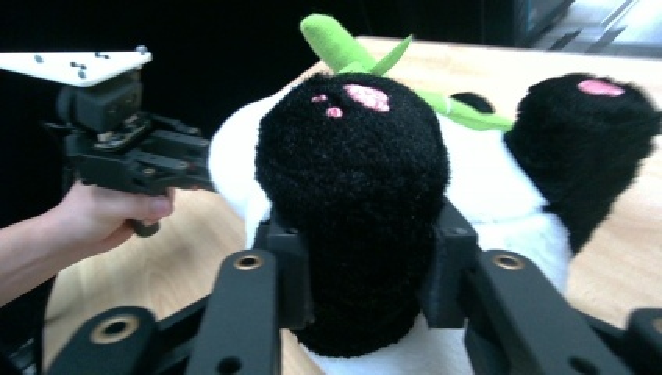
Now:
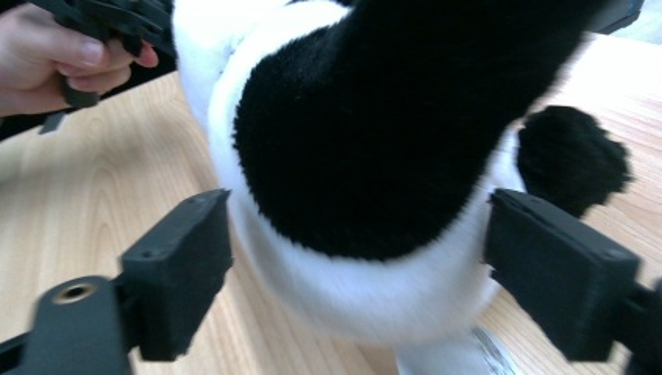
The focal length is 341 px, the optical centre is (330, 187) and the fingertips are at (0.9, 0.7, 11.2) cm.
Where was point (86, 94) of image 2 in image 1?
[153, 225]
